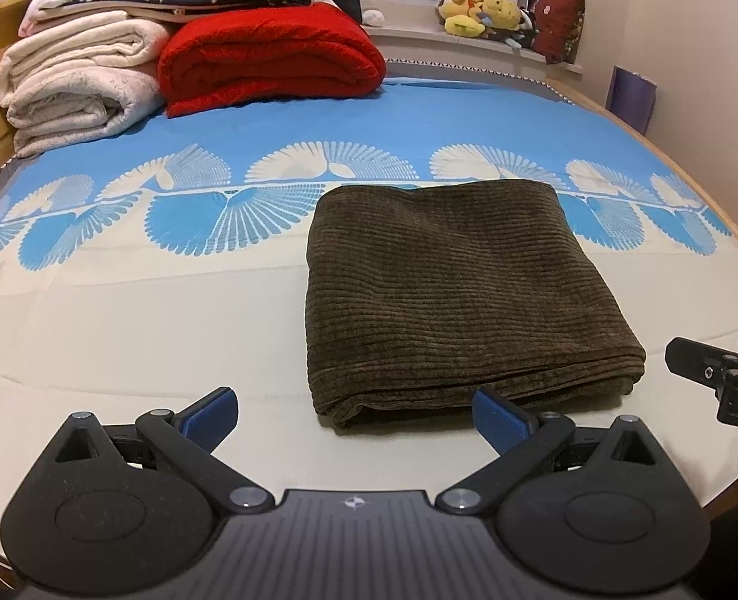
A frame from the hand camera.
Give the depth of the dark brown corduroy pants at 455,290 relative to the camera.
319 mm

Give the depth of the bed sheet at 124,320 relative to the camera.
338 mm

Give the depth of the surface at 541,80 relative to the camera.
1295 mm

Give the depth of the surface at 359,107 relative to the camera.
811 mm

Give the depth of the surface at 454,171 relative to the camera.
599 mm

